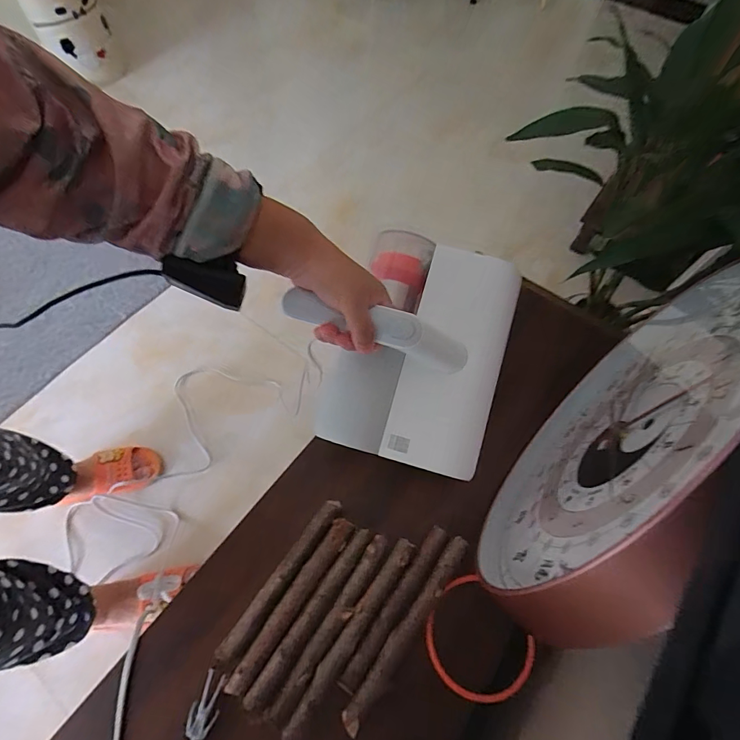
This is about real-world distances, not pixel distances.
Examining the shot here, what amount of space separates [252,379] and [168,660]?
0.698 meters

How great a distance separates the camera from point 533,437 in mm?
511

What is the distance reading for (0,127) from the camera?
24.1 cm

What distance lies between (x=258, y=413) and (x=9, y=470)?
0.470 m

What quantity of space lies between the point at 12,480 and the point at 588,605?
0.814m

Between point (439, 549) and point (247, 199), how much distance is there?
0.390 meters

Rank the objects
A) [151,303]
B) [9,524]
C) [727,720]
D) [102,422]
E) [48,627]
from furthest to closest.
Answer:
[151,303] > [102,422] > [9,524] > [48,627] > [727,720]

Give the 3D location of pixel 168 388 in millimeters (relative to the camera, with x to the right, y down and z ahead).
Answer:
(-523, 49, 1086)

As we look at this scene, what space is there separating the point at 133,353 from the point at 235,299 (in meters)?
0.928

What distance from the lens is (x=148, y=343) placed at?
114.7 cm

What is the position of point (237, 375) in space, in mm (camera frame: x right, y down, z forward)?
(-340, 14, 1073)

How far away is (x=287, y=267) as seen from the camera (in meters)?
0.383

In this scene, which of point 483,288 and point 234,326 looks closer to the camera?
point 483,288

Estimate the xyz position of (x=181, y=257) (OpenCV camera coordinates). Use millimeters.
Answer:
(-162, -97, 358)

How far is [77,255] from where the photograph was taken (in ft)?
4.298

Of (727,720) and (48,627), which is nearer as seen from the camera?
(727,720)

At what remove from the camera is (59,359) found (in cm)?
113.5

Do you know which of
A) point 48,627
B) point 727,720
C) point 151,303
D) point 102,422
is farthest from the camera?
point 151,303

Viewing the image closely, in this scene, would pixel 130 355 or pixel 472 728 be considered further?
pixel 130 355

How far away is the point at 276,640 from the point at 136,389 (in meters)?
0.884

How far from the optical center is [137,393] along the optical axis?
3.570ft

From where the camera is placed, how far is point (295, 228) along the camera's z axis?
14.74 inches

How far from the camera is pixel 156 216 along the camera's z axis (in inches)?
12.60
